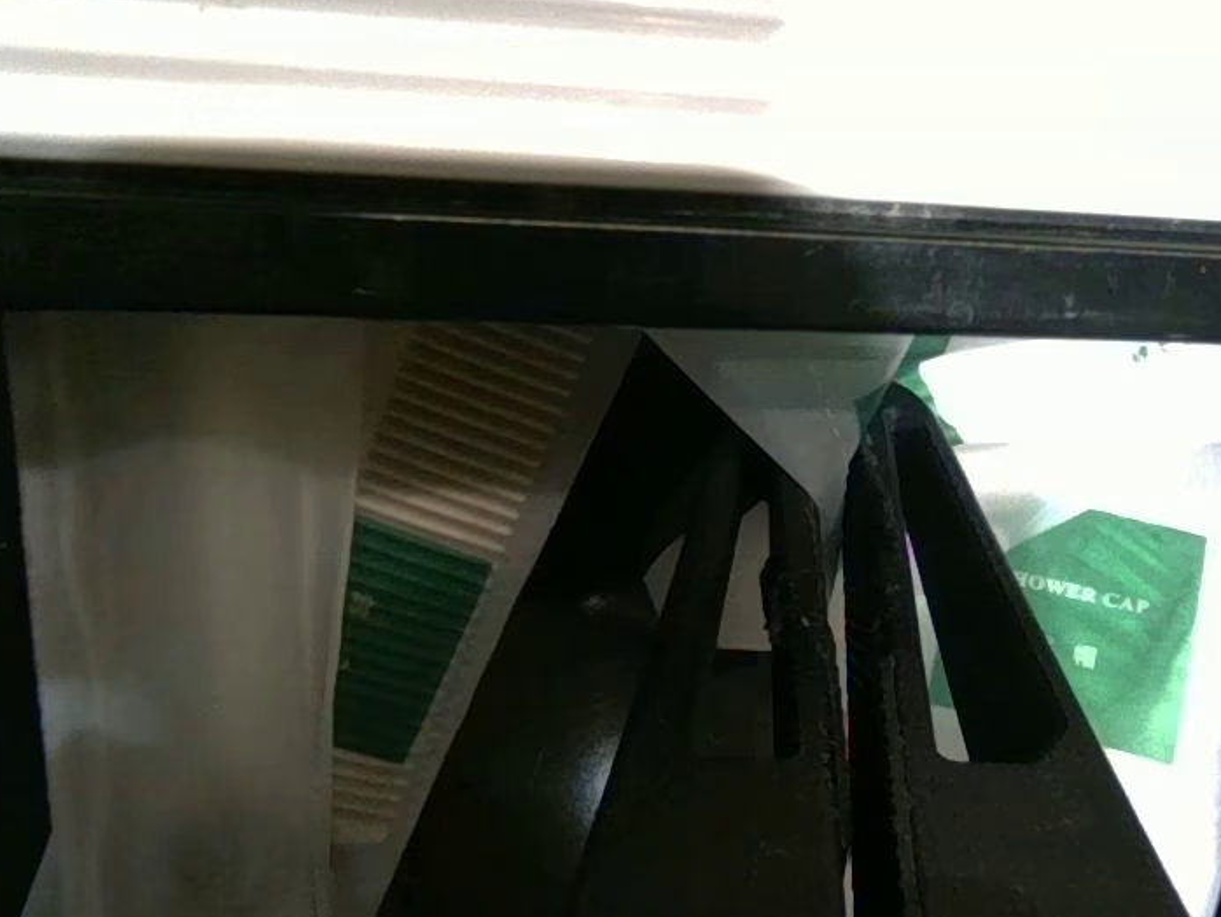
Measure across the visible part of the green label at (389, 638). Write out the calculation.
Real span ~ 2.6 cm
Endpoints: (350, 749), (424, 543)
Span in the image = sqrt((424 - 350)**2 + (749 - 543)**2) = 219 px
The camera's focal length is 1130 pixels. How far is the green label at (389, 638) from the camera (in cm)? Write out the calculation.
Depth = focal length * real span / span in the image = 1130 * 2.6 / 219 = 13.4 cm
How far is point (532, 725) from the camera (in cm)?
14.9
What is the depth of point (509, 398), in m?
0.124
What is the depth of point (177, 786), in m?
0.113
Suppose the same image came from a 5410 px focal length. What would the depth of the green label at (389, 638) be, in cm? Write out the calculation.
Depth = focal length * real span / span in the image = 5410 * 2.6 / 219 = 64.2 cm
